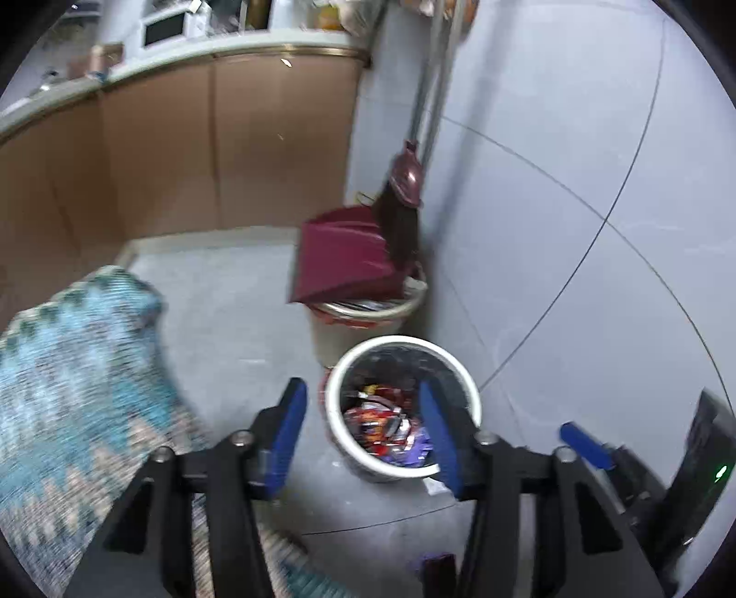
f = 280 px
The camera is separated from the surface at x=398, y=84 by 0.536 meters.
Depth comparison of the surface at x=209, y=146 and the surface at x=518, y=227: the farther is the surface at x=209, y=146.
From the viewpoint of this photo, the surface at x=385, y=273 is 0.496 meters away.
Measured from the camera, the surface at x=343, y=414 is 0.409 meters away.
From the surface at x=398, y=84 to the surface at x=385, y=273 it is 0.503 meters.
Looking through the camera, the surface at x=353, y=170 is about 0.826 meters away.
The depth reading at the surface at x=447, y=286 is 0.587 meters.
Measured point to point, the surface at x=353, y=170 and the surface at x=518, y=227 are 0.623 meters apart.
